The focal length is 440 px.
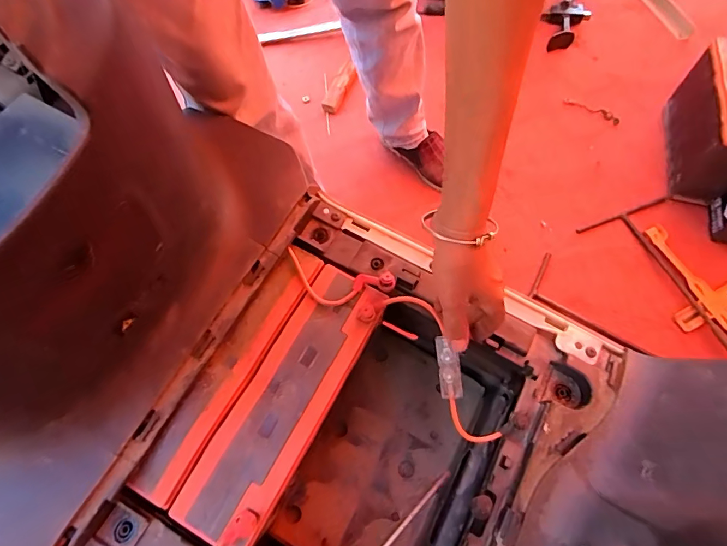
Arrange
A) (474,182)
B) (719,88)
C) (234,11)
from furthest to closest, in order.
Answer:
(719,88)
(234,11)
(474,182)

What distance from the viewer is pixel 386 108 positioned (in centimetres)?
80.8

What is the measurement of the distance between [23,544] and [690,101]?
3.975 feet

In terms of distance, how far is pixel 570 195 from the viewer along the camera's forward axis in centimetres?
91.6

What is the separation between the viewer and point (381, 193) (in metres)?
0.931

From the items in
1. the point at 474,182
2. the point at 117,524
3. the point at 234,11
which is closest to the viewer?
the point at 474,182

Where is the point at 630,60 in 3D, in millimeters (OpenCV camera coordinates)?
(652, -519, 1065)

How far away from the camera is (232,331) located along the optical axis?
0.415m

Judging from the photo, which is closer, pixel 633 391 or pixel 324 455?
pixel 633 391

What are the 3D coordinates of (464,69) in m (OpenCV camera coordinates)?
(0.064, -0.130, 0.278)

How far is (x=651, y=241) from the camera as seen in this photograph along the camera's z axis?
0.839 metres

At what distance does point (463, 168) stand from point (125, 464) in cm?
35.3

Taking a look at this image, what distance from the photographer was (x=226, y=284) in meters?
0.410

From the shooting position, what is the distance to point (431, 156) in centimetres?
88.3

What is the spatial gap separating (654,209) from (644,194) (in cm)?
4.0

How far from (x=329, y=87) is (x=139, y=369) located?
2.803 feet

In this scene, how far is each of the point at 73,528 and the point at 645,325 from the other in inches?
33.86

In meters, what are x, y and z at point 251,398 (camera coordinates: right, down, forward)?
(-0.103, 0.115, 0.399)

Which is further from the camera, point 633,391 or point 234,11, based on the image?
point 234,11

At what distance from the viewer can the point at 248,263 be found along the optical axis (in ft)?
1.381

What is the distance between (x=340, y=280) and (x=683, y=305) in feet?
2.244

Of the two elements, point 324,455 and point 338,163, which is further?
point 338,163

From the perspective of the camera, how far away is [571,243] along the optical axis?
845mm
